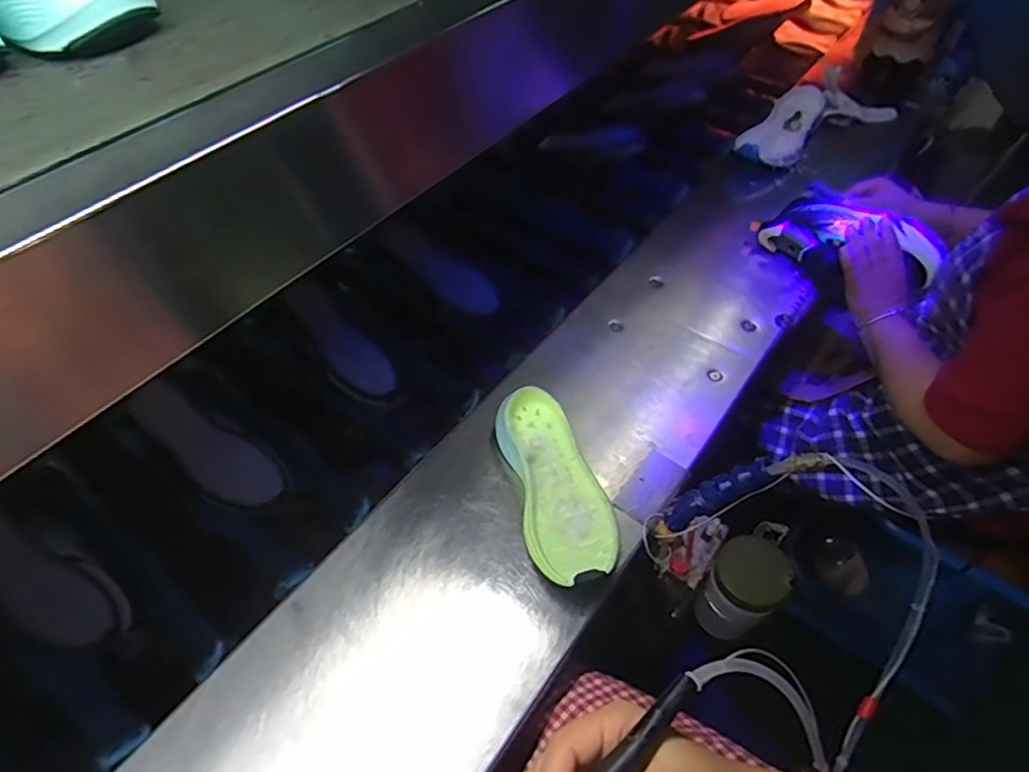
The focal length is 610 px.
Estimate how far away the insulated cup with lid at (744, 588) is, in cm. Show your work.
Edges: (788, 529), (696, 621)
Actual size ≈ 14.3 cm
Size in pixels = √((788 - 696)² + (621 - 529)²) = 130 px
Depth = focal length · actual size / size in pixels = 610 · 14.3 / 130 = 67.1 cm
